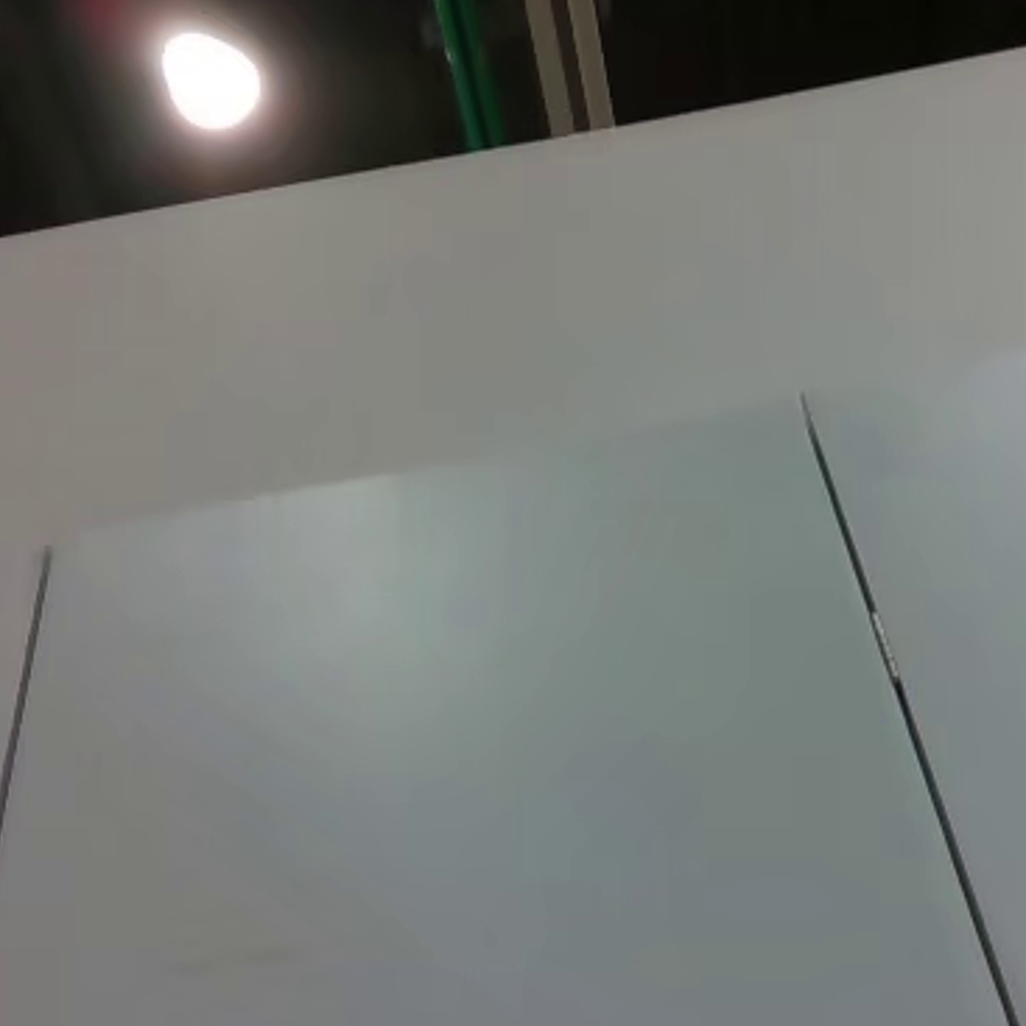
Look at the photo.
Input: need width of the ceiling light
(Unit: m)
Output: approximately 0.15 m
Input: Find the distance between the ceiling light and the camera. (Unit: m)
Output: approximately 2.88 m
